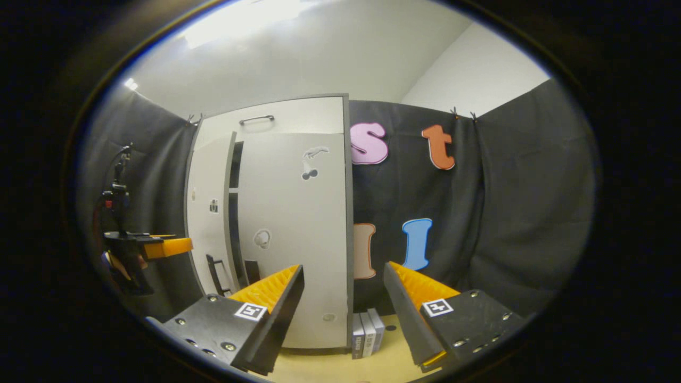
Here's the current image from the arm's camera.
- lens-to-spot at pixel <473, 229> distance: 29.4 inches
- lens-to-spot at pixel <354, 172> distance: 28.7 inches
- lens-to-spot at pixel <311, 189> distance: 16.0 inches
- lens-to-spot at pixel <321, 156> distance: 16.4 inches
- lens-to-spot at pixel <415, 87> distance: 70.2 inches
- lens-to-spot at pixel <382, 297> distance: 26.7 inches
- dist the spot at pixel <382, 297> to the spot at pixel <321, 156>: 30.9 inches
